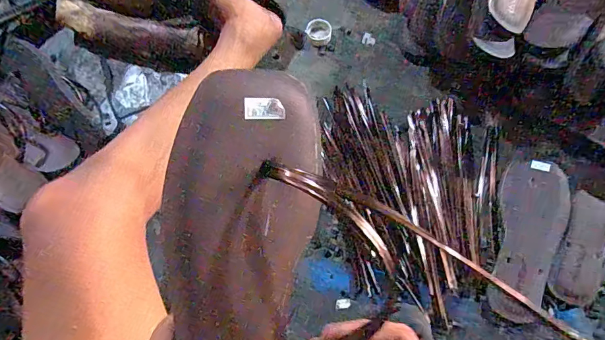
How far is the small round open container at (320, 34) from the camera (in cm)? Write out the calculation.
Endpoints: (318, 18), (318, 47)
Real size: about 4.8 cm
Size in the image = 47 - 18 = 29 px
Focal length: about 400 px
Depth = focal length * real size / size in the image = 400 * 4.8 / 29 = 66.2 cm
